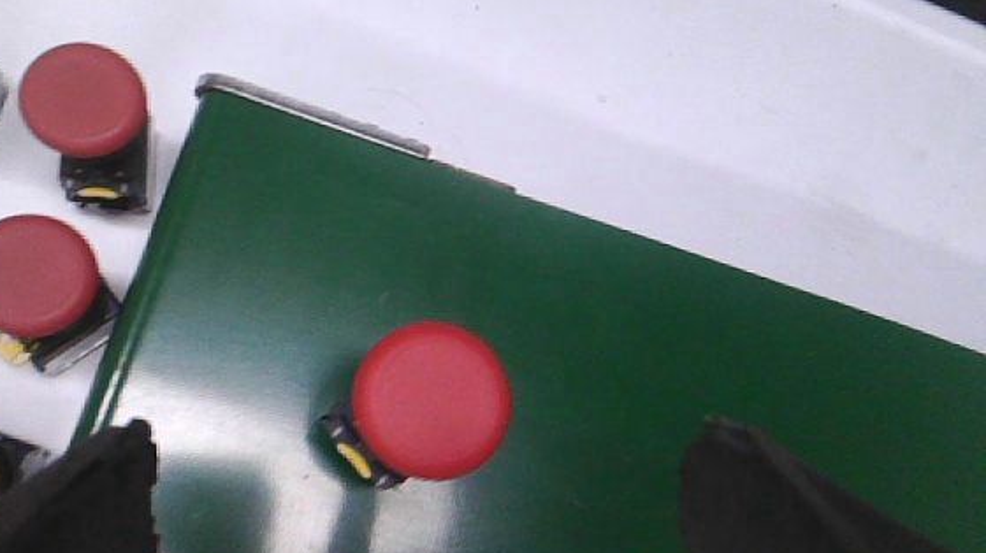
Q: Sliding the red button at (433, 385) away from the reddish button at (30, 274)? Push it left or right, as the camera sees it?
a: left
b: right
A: b
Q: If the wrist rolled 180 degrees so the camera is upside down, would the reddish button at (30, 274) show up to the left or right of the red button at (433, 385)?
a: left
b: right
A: b
